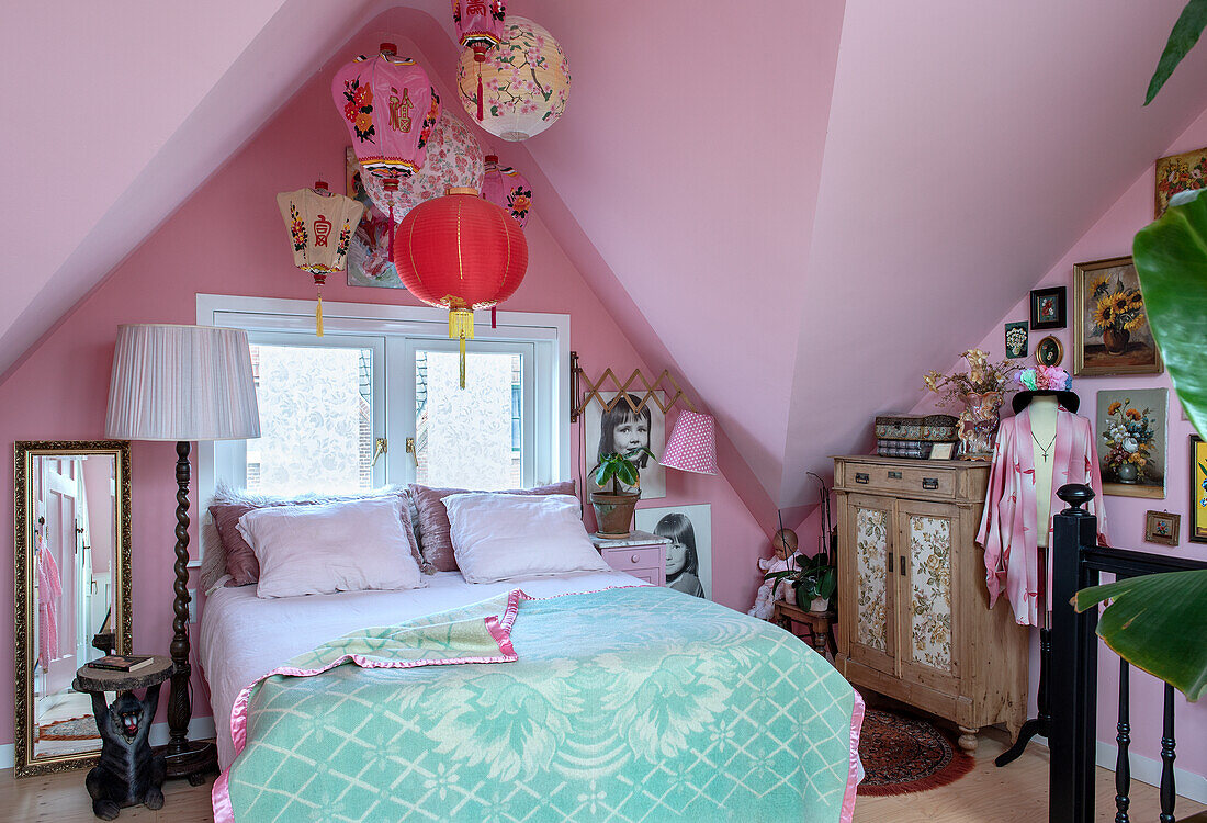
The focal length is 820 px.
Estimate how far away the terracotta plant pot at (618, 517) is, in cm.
396.7
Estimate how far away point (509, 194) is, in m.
3.549
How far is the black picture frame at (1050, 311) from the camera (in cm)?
335.8
